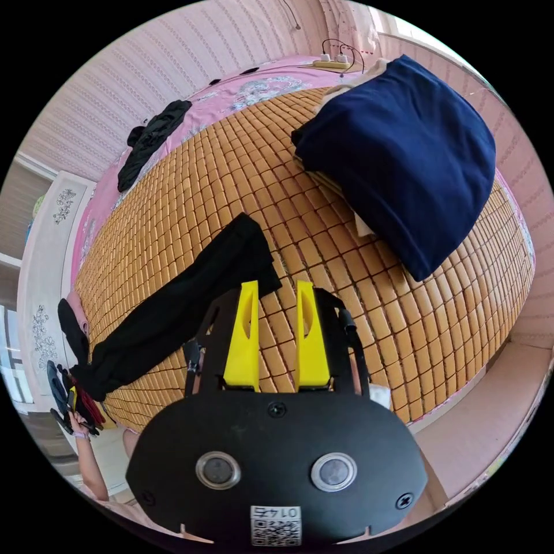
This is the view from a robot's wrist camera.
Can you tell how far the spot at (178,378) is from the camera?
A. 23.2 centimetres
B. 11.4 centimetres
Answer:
A
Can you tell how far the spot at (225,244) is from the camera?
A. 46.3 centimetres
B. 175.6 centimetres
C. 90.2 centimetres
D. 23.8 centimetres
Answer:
D
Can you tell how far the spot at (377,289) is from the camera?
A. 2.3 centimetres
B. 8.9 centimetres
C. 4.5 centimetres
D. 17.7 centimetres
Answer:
D
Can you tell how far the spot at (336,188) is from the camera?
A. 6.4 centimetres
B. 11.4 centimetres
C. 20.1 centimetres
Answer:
C
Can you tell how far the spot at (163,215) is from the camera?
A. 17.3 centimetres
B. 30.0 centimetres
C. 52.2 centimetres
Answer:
B
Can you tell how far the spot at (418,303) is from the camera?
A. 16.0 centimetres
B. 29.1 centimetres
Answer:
A
